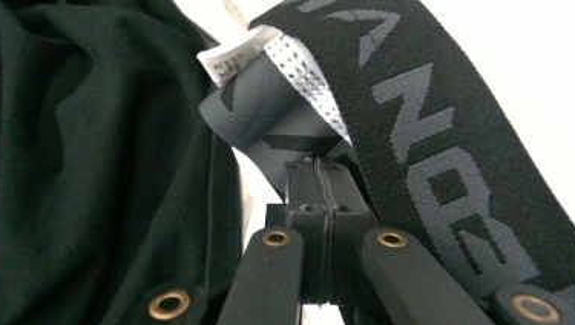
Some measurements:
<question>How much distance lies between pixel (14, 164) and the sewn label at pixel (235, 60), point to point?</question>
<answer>A string stretched from pixel (14, 164) to the sewn label at pixel (235, 60) would measure 15.2 cm.</answer>
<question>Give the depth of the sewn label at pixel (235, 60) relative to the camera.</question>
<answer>From the lens, the sewn label at pixel (235, 60) is about 11.8 cm away.</answer>
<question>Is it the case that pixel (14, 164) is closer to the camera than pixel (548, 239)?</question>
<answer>no</answer>
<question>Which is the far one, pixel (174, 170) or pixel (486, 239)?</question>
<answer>Comparing how far pixel (174, 170) and pixel (486, 239) are from the camera, the farther is pixel (174, 170).</answer>
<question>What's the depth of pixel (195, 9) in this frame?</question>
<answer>The photo places pixel (195, 9) at a depth of 27.6 cm.</answer>
